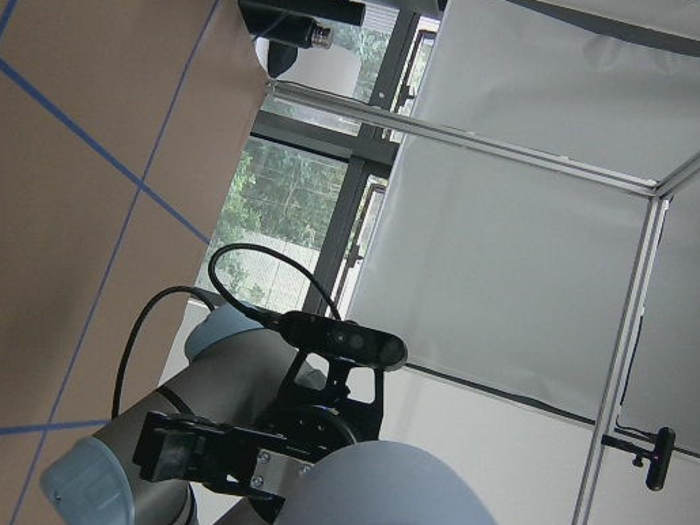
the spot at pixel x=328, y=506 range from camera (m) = 0.21
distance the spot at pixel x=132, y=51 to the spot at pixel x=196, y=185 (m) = 0.39
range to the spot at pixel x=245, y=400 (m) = 0.51
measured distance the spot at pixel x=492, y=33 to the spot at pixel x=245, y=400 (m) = 2.71
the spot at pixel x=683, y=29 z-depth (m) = 2.77
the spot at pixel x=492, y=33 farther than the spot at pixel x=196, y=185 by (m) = 1.62
